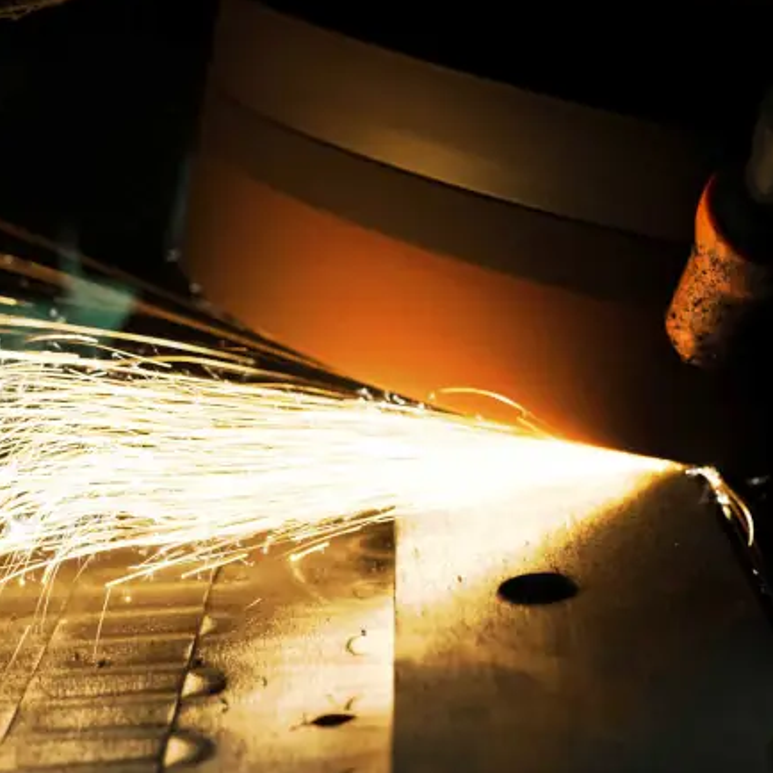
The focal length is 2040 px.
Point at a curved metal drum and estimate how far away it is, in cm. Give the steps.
Location: (446, 234)
Opposite edges: (205, 116), (729, 415)
Size in the image = sqrt((729 - 205)**2 + (415 - 116)**2) = 603 px
True size ~ 17.5 cm
Distance from the camera = focal length * true size / size in the image = 2040 * 17.5 / 603 = 59.2 cm
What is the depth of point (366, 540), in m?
0.654
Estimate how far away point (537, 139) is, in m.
0.572
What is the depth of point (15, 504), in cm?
70.9
